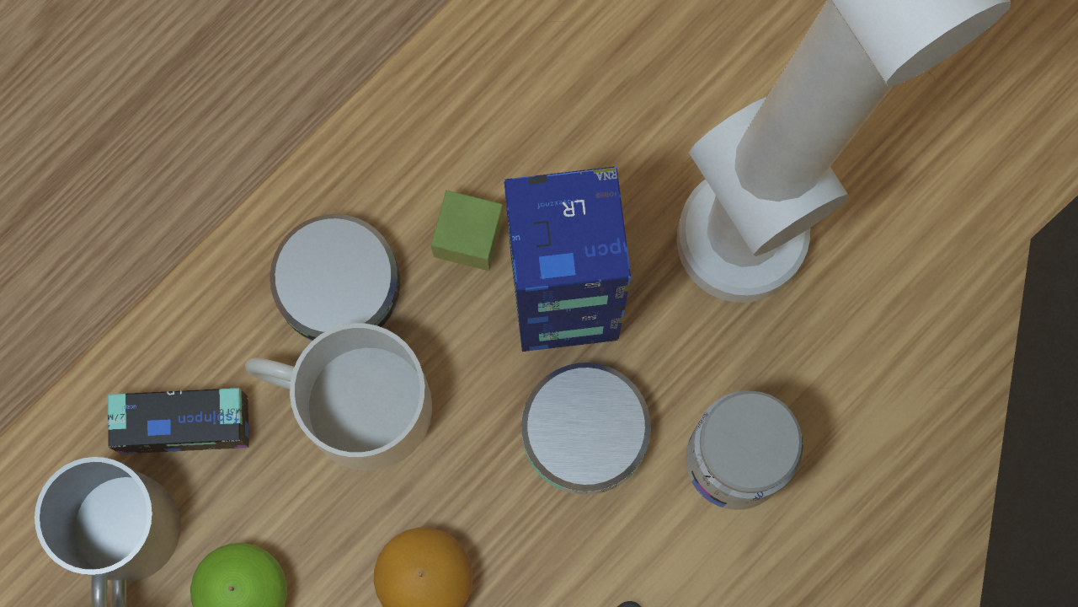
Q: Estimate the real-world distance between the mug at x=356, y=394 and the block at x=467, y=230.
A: 0.13 m
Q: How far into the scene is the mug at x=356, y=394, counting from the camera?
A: 1.41 m
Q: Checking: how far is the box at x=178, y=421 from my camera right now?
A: 1.37 m
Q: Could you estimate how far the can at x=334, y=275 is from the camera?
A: 1.40 m
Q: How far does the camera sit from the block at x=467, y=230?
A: 1.40 m
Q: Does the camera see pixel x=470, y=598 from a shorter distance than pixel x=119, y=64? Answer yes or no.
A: yes
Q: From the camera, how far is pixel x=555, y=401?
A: 1.38 m
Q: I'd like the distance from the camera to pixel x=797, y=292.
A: 1.43 m
